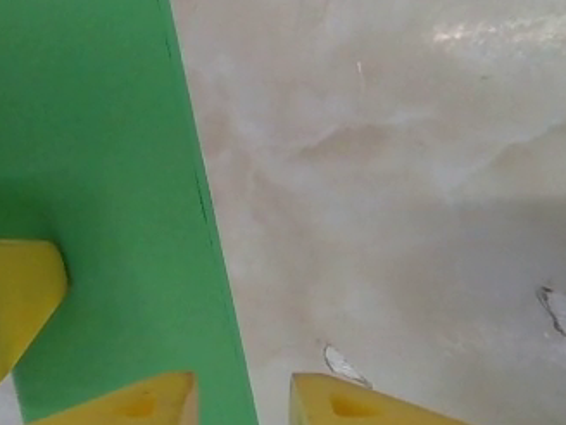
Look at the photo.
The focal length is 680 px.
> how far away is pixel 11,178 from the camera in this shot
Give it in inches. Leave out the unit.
7.9
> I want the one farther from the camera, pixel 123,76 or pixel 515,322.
pixel 123,76
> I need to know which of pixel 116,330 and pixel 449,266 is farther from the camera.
pixel 116,330
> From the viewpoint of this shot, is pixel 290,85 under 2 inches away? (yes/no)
No
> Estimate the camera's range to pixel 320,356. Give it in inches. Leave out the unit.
5.8
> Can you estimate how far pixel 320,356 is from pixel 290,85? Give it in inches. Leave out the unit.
2.3
